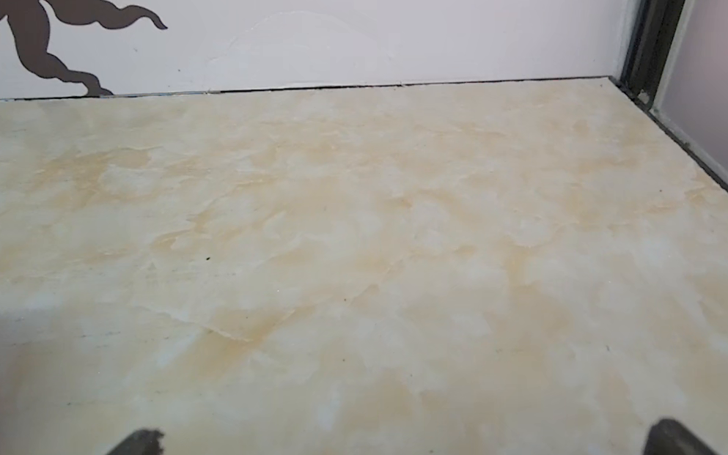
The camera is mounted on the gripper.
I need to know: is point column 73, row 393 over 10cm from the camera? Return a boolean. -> True
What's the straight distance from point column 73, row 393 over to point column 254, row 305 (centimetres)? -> In the real scene, point column 73, row 393 and point column 254, row 305 are separated by 8.4cm, point to point.
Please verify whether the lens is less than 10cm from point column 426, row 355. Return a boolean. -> False
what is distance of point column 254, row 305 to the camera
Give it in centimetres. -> The depth of point column 254, row 305 is 27.3cm.
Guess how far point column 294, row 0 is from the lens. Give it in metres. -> The z-distance from the camera to point column 294, row 0 is 0.467m.
